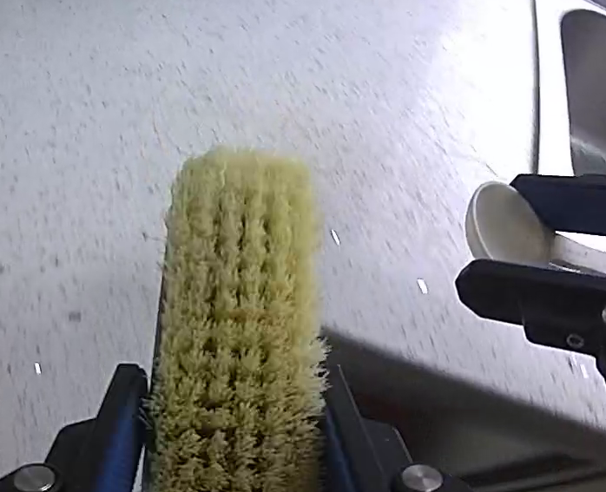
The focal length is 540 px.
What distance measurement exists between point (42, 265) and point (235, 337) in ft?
0.56

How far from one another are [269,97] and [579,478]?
0.29 meters

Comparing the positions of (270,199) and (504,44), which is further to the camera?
(504,44)

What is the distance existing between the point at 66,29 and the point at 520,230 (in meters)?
0.31

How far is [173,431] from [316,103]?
0.24 m

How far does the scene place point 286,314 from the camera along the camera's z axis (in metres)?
0.10

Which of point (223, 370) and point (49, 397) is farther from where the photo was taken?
point (49, 397)

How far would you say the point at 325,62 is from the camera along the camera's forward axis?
1.053 feet

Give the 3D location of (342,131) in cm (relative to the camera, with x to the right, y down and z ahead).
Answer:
(2.3, -6.5, 29.3)

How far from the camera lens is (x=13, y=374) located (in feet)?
0.66

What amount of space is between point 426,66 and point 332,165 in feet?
0.38

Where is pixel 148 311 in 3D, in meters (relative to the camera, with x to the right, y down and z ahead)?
(-0.069, 0.030, 0.227)

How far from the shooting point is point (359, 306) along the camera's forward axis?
0.24 meters

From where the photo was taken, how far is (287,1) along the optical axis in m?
0.35

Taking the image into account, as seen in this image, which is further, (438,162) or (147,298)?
(438,162)

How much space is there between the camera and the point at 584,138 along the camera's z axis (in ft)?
1.79

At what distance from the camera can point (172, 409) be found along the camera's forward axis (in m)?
0.09

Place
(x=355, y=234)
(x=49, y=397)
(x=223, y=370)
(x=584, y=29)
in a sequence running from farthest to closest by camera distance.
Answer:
1. (x=584, y=29)
2. (x=355, y=234)
3. (x=49, y=397)
4. (x=223, y=370)

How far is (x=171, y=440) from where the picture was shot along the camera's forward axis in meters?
0.09

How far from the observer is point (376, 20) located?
351mm

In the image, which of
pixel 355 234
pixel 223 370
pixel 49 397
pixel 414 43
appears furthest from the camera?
pixel 414 43

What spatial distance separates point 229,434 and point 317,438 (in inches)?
0.69

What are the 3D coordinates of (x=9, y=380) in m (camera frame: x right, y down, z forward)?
(-0.129, 0.061, 0.200)
